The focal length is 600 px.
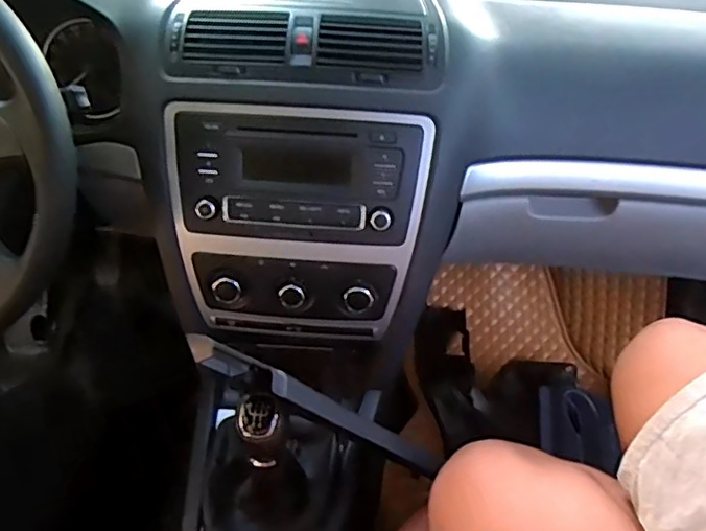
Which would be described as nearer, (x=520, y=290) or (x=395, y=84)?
(x=395, y=84)

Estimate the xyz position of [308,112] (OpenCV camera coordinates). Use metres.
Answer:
(-0.045, -0.154, 0.608)

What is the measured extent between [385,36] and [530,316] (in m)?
0.756

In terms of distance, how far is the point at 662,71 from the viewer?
66.3cm

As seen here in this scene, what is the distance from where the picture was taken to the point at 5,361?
115.9 centimetres

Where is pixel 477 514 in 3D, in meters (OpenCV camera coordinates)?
(0.107, 0.214, 0.518)

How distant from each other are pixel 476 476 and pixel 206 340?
26.9 cm

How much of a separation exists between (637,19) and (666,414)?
0.459 meters

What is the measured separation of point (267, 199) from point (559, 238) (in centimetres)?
36.1

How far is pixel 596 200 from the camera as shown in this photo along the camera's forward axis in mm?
690

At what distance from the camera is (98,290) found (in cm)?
115.7

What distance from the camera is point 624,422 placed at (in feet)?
1.859

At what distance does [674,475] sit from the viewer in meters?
0.483

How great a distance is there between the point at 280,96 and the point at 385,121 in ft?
0.357

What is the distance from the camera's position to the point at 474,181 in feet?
2.132

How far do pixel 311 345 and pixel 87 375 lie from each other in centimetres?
63.6

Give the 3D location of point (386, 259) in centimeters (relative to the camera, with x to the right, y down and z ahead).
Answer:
(3.6, -0.6, 64.7)

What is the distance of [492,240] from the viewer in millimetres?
744

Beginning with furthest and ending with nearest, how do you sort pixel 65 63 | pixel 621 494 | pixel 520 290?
1. pixel 520 290
2. pixel 65 63
3. pixel 621 494

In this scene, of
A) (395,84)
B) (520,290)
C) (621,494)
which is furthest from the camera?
(520,290)

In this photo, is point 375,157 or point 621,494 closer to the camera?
point 621,494

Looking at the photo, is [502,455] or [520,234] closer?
[502,455]

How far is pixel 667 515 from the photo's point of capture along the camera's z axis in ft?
1.565
